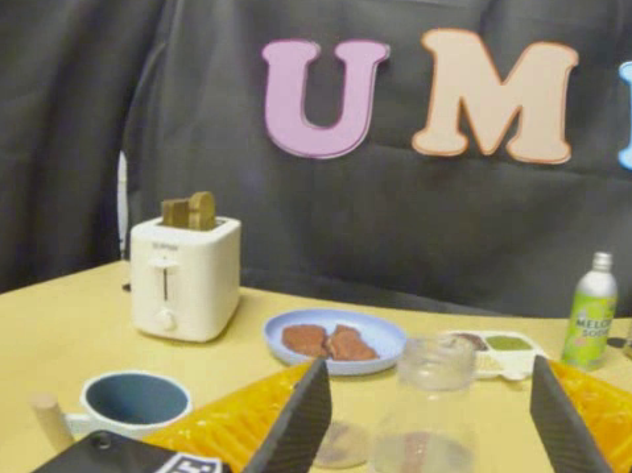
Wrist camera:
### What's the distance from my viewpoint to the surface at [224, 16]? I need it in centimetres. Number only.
99.2

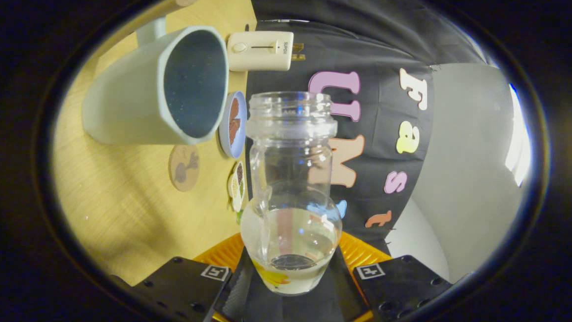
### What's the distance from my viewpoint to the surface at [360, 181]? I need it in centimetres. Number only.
98.4

